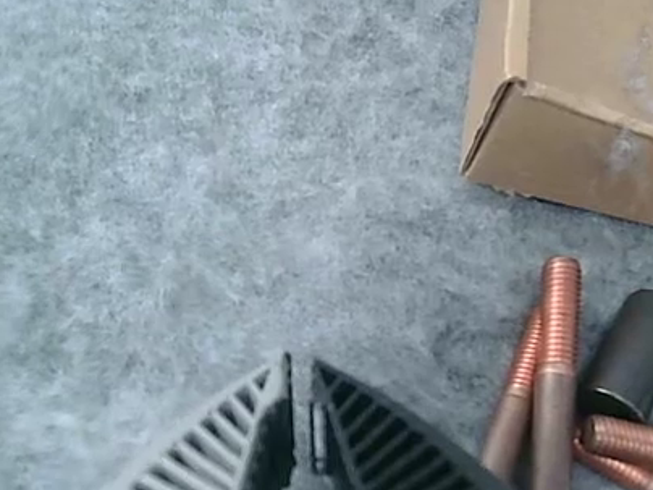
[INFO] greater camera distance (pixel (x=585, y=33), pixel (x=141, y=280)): pixel (x=585, y=33)
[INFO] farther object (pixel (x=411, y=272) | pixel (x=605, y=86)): pixel (x=605, y=86)
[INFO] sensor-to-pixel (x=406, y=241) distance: 17.4cm
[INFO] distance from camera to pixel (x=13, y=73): 18.9cm
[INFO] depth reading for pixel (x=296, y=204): 17.6cm
